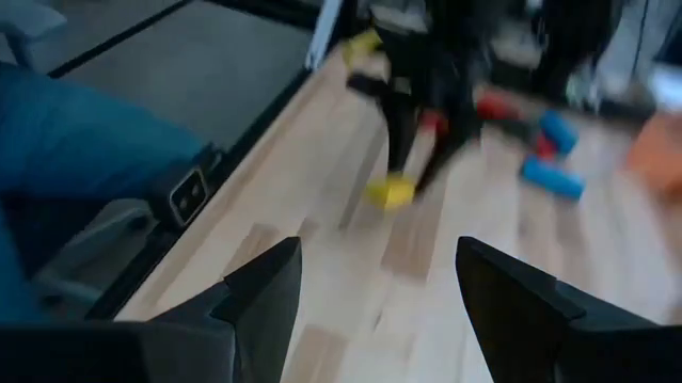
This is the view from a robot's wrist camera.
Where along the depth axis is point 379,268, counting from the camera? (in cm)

33.2 centimeters

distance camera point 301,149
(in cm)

42.4 centimeters

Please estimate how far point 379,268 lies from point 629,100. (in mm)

595 millimeters

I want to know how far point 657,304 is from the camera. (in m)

0.347 meters

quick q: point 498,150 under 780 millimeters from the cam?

Yes

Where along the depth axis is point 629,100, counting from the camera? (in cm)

60.3 centimeters

